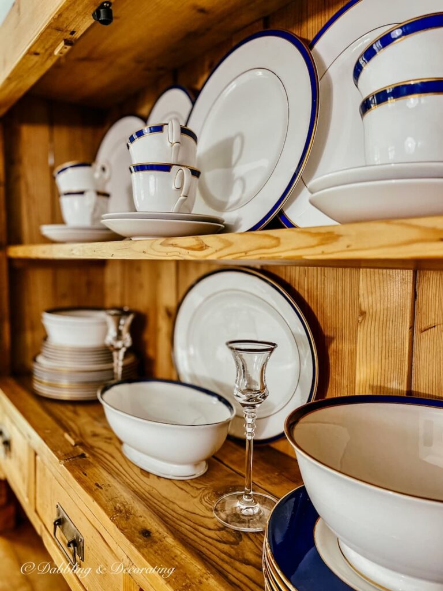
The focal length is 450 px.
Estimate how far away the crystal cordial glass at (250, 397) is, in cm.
72.8
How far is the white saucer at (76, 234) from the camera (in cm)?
117.2
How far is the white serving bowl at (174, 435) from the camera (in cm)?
89.8
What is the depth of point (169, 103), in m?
1.178
